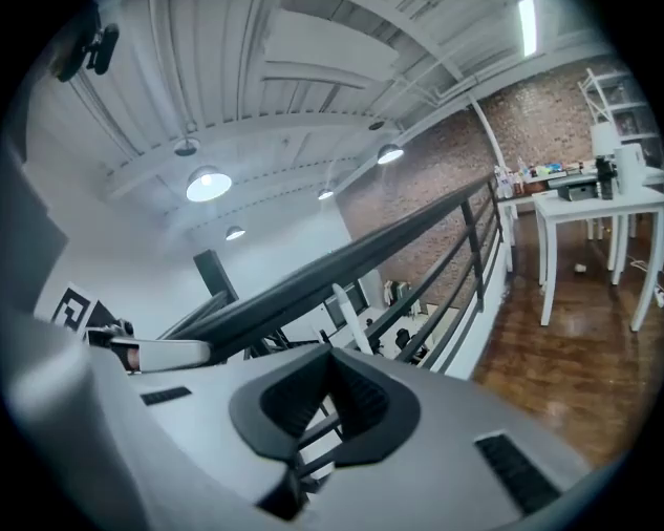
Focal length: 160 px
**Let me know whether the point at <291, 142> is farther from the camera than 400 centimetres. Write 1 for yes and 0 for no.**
0

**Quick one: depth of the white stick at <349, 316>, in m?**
about 0.287 metres

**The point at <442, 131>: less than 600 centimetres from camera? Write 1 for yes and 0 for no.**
1

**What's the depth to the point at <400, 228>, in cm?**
about 39.2 centimetres

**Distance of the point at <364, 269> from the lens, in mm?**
about 341 millimetres

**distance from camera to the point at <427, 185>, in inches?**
about 134.9 inches

